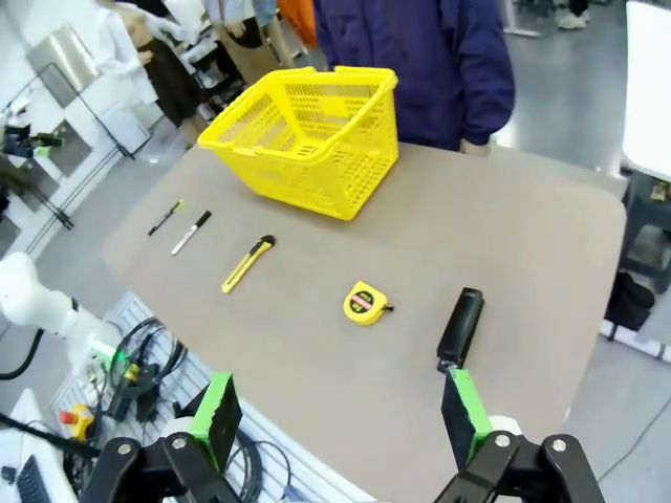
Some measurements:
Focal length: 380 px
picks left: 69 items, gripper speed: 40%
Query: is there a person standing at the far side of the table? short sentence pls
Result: Yes, someone in a dark blue top is standing at the far side of the table.
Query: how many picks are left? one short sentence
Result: There are 69 items left to pick.
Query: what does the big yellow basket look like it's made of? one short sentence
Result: The basket looks like it's made of plastic.
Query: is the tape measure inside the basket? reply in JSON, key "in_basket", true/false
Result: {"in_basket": false}
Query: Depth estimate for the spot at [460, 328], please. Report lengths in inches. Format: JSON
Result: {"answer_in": 18.1}
